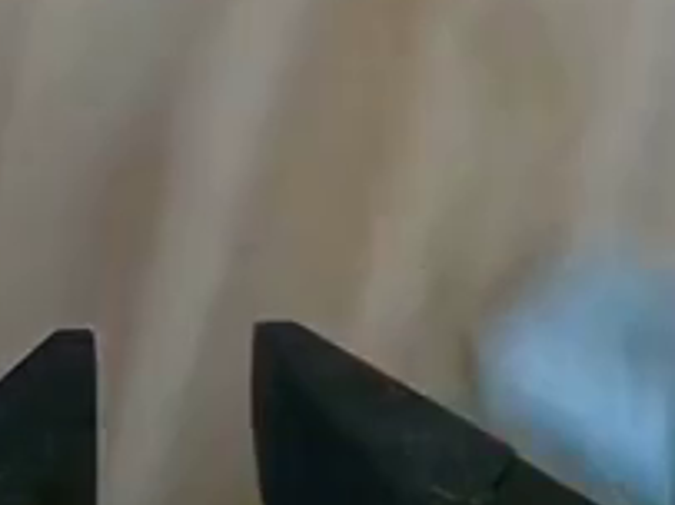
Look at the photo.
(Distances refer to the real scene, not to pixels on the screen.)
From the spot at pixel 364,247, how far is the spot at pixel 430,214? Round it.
2 centimetres
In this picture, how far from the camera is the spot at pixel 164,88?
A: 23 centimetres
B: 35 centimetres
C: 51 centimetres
A: 23 centimetres
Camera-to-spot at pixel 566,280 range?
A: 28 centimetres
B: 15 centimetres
A: 28 centimetres
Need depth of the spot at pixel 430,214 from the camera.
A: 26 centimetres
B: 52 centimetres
A: 26 centimetres
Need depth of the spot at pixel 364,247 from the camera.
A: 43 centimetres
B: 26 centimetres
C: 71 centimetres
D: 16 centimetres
B: 26 centimetres
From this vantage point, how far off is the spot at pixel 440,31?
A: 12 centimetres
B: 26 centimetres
B: 26 centimetres
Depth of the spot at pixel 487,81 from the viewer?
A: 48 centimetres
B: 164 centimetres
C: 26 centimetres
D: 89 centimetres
C: 26 centimetres
